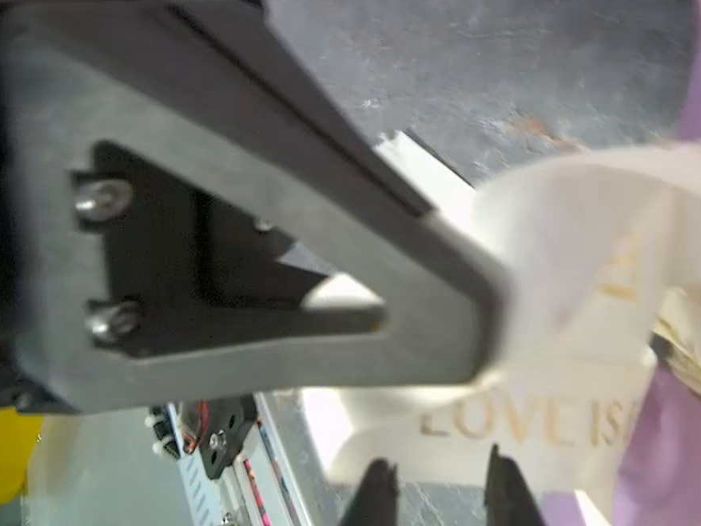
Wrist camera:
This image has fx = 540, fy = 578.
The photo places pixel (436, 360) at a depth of 0.08 m.
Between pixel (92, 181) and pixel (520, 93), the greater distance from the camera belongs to pixel (520, 93).
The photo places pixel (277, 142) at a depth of 0.08 m.
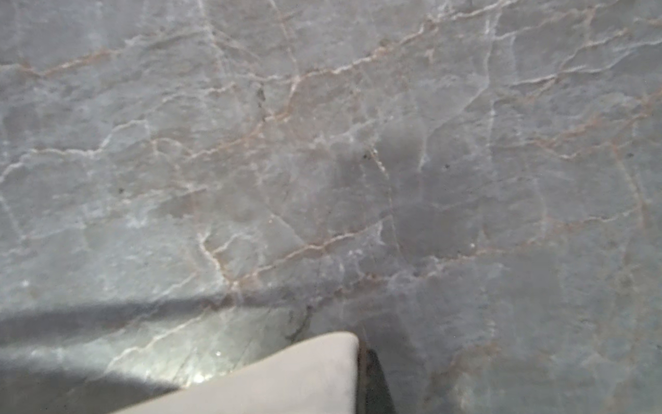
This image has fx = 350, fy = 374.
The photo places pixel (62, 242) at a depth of 0.10 m.
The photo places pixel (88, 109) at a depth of 0.10 m.
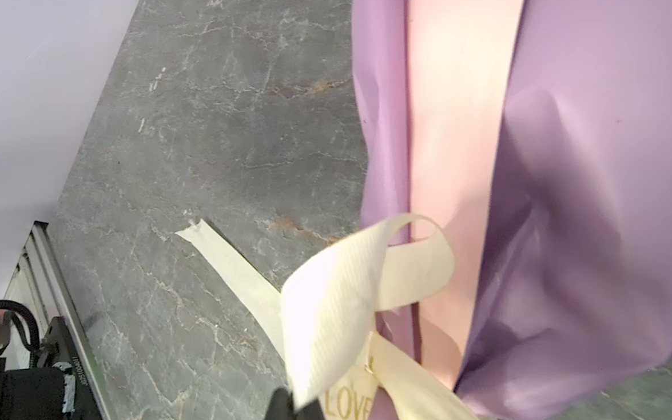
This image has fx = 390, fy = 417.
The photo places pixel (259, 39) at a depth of 0.34 m.
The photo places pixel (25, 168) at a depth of 0.54 m.
